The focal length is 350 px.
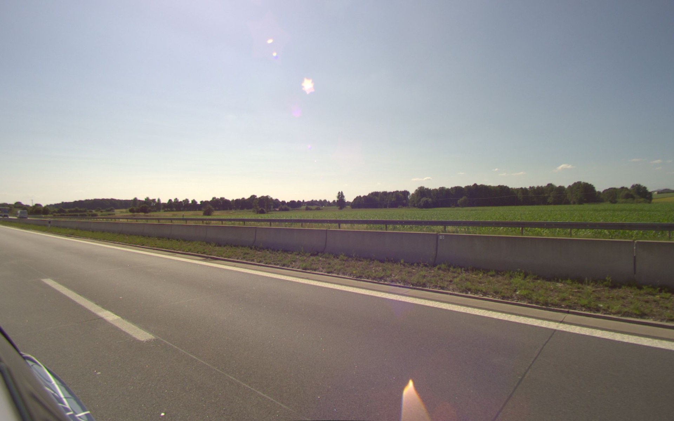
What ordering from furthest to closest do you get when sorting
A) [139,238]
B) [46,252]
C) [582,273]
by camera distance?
[139,238] → [46,252] → [582,273]

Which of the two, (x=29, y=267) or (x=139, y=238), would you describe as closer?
(x=29, y=267)

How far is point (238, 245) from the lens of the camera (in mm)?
13232

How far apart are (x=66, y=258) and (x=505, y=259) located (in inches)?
545

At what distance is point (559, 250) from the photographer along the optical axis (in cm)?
654

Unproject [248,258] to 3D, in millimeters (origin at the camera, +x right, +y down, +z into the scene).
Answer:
(-2666, 1529, 11261)

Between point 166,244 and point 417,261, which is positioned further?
point 166,244

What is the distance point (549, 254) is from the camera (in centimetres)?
665

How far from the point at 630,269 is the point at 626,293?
2.38 ft

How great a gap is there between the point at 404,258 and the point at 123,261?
8.90 m

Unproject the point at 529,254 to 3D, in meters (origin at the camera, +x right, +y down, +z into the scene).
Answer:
(3.88, 0.86, 6.87)

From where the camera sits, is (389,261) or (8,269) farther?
(8,269)

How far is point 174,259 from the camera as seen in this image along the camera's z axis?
11.7 m

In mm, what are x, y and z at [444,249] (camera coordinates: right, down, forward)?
(2566, 886, 7983)

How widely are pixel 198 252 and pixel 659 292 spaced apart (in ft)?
41.3

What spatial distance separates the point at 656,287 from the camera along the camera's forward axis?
18.0 ft

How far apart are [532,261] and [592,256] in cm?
95

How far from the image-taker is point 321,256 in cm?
1017

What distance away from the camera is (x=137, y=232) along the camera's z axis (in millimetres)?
20376

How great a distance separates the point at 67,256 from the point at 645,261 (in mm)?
16525

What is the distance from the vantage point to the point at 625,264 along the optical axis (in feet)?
19.4

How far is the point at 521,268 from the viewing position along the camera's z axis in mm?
6883

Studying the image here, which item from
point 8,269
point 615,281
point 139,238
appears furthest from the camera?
point 139,238
